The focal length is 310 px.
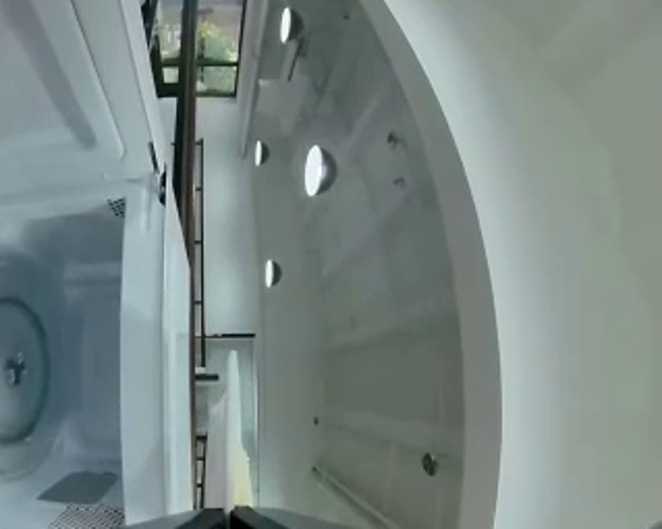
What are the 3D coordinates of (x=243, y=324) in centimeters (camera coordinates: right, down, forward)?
(-151.4, 104.4, 539.0)

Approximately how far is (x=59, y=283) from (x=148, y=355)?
31.4 cm

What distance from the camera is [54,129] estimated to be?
146 mm

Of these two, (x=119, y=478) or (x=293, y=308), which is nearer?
(x=119, y=478)

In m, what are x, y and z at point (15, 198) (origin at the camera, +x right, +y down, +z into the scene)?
(-0.238, -0.074, 0.174)

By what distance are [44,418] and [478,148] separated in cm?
193.0

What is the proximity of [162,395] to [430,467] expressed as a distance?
334.3 centimetres

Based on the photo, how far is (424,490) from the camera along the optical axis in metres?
2.84

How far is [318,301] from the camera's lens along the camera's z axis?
574.3 cm

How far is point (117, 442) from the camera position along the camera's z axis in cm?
33.1

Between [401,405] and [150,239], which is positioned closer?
[150,239]

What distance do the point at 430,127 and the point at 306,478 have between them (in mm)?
5425

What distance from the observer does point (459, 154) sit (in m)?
1.54

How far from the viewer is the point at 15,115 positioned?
12.7cm

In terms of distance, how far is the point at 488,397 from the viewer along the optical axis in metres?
1.22

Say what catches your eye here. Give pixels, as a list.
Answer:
- glass turntable (1,372)

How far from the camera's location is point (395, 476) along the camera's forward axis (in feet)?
10.75

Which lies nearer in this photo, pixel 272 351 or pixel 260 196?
pixel 272 351
